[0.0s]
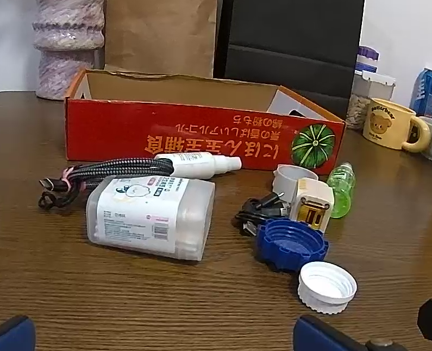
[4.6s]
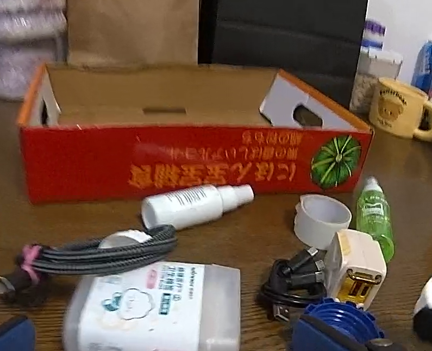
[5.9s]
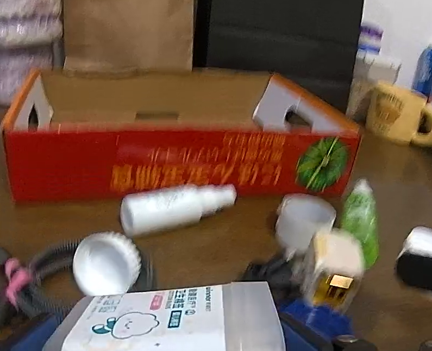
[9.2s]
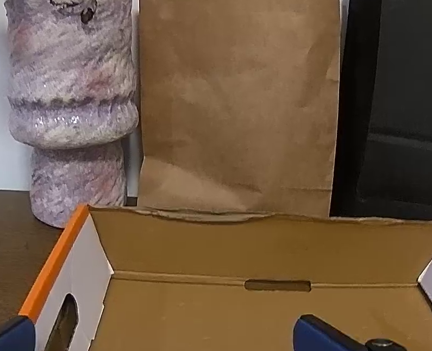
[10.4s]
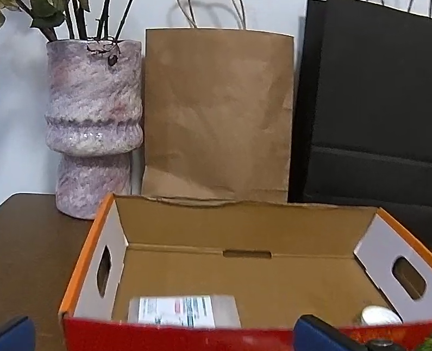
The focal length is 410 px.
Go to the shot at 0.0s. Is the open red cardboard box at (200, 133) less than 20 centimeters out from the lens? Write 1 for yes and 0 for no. 0
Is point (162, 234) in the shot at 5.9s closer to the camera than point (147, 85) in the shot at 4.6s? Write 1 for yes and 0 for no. 1
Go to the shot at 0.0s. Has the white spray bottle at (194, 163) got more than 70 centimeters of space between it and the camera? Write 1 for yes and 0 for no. 0
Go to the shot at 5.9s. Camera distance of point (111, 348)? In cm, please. 10.0 centimeters
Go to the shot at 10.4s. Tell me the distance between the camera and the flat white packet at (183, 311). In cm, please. 28.7 centimeters
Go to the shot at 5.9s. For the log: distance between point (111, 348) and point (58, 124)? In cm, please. 44.7 centimeters
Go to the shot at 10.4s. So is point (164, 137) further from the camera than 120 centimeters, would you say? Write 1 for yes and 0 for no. 0
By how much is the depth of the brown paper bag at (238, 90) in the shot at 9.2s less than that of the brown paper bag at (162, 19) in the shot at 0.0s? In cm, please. 31.0 centimeters
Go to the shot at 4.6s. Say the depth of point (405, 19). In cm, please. 75.5 centimeters
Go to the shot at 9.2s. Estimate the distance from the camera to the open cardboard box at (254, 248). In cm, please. 32.4 centimeters
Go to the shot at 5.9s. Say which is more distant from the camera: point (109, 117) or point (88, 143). point (109, 117)
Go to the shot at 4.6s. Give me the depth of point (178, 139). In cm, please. 32.5 centimeters
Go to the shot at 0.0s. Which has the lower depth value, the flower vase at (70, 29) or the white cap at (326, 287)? the white cap
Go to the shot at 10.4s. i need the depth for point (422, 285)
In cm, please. 36.3 centimeters
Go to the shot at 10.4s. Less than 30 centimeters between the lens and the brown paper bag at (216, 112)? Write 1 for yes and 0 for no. 0
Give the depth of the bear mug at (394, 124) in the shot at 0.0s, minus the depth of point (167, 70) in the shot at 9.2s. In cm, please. 30.5 centimeters
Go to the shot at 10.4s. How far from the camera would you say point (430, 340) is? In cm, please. 26.3 centimeters
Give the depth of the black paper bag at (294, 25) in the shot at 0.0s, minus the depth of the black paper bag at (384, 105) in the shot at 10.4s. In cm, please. 19.9 centimeters
